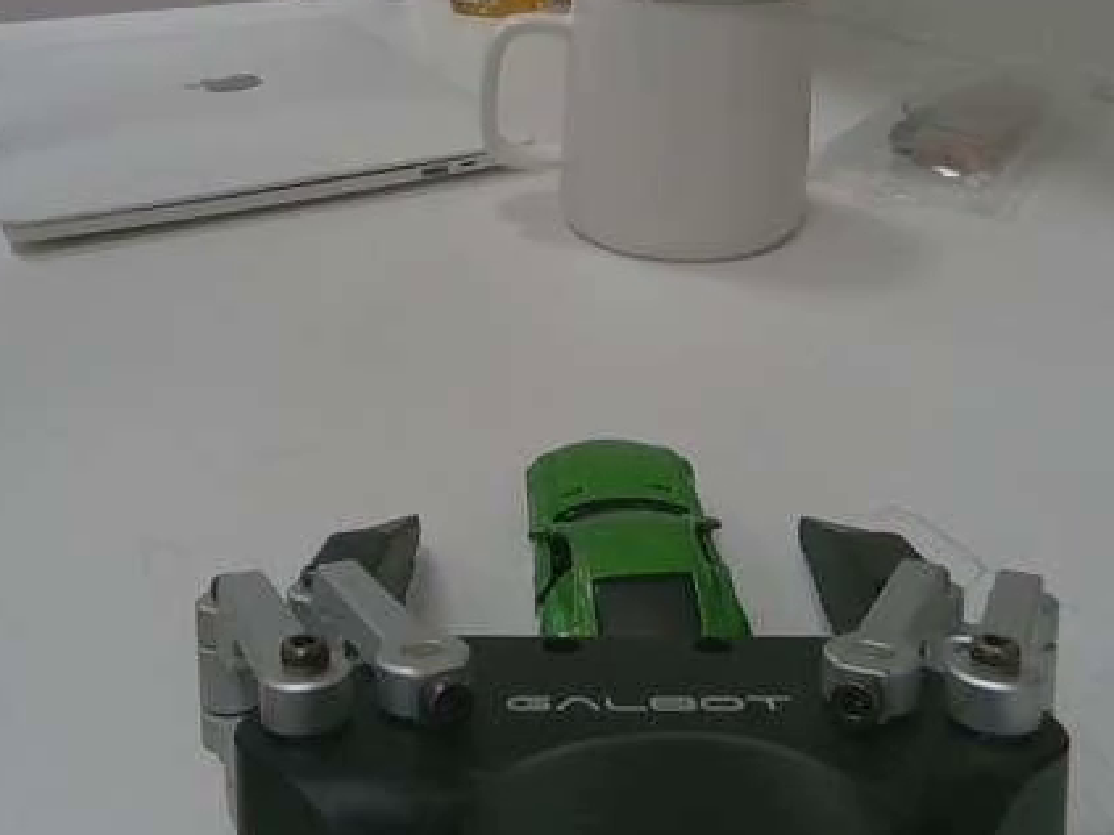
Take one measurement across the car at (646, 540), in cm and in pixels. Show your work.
Actual span ≈ 3.5 cm
Edge pixels: (533, 547), (715, 537)
Span in the image = √((715 − 533)² + (547 − 537)²) = 182 px
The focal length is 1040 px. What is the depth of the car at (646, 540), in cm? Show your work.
Distance = focal length × actual span / span in the image = 1040 × 3.5 / 182 = 20.0 cm
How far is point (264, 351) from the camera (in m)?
0.31
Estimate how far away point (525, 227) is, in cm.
39.4
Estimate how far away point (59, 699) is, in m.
0.19
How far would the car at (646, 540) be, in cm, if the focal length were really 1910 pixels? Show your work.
Distance = focal length × actual span / span in the image = 1910 × 3.5 / 182 = 36.7 cm
